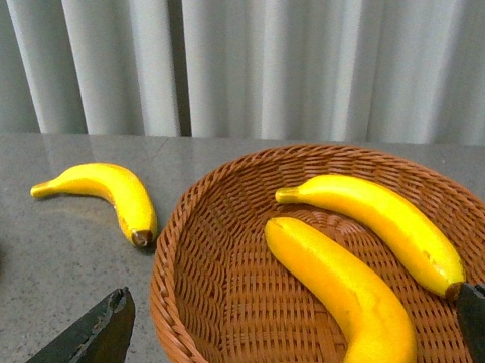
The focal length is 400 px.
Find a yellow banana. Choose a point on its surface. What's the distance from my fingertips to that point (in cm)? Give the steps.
Where the fingertips would meet: pixel (282, 295), depth: about 10.0 cm
Yellow banana: pixel (424, 250), depth: about 30.5 cm
Forward = object depth - fingertip depth = 30.5 - 10.0 = 20.5 cm
Right of the fingertips: about 12.4 cm
Down from the fingertips: about 1.2 cm
Distance = sqrt(forward^2 + right^2 + down^2) = sqrt(20.5^2 + 12.4^2 + 1.2^2) = 24.0 cm
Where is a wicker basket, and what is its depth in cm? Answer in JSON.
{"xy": [247, 336], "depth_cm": 26.8}
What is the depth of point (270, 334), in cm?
27.1
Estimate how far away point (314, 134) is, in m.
0.66
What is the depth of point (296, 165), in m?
0.41
